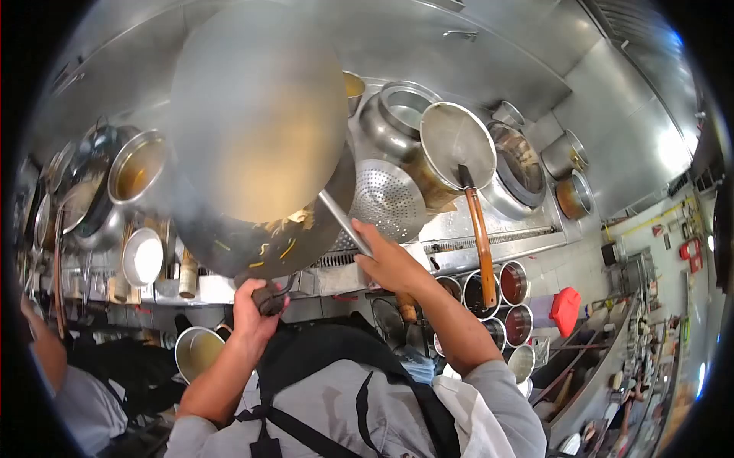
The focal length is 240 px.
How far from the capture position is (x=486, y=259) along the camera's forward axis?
22.28 inches

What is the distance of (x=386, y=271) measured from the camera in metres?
0.357

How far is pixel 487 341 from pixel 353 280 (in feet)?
1.292

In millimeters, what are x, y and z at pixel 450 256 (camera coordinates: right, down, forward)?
(257, 73, 752)

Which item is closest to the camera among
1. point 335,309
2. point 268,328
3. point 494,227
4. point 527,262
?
point 268,328

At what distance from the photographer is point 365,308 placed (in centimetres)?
143.6

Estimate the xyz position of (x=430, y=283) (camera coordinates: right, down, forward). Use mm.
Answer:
(90, 76, 351)

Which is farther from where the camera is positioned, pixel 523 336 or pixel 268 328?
pixel 523 336

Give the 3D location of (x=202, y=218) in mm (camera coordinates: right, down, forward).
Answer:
(-405, -39, 452)

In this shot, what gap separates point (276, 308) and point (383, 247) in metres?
0.225

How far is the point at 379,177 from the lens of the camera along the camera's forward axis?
2.455 ft

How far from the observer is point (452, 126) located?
2.316 ft

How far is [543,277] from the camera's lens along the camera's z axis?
186.7 centimetres

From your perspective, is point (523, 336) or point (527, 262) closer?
point (523, 336)

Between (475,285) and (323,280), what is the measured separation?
0.471 metres

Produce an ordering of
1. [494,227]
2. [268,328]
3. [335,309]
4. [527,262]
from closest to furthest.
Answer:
1. [268,328]
2. [494,227]
3. [335,309]
4. [527,262]

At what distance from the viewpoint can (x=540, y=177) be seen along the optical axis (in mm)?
993

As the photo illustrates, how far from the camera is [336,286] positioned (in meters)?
0.622

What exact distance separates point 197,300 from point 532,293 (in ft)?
7.909

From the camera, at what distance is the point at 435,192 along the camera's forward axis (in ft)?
2.355

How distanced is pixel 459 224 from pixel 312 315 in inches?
37.70

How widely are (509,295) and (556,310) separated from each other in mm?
1108

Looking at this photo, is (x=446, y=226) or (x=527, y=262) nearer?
(x=446, y=226)
